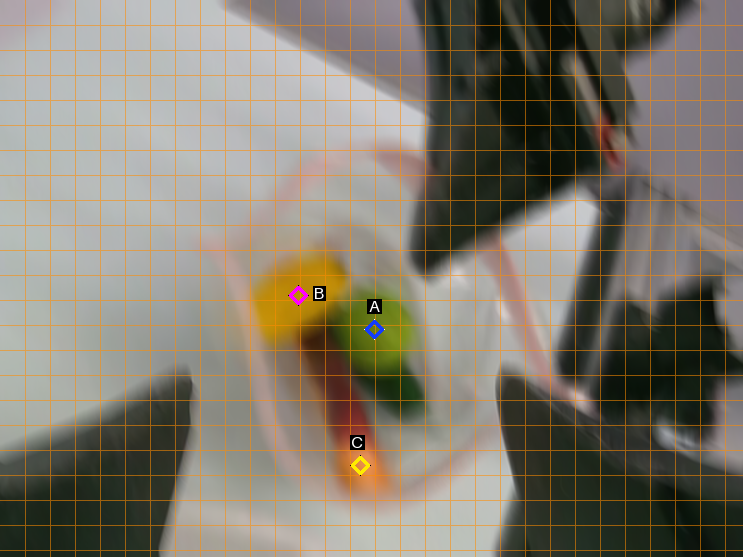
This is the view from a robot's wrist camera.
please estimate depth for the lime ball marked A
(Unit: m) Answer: 0.427
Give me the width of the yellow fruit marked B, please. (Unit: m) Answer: 0.052
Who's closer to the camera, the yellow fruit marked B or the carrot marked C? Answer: carrot
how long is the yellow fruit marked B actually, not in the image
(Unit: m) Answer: 0.076
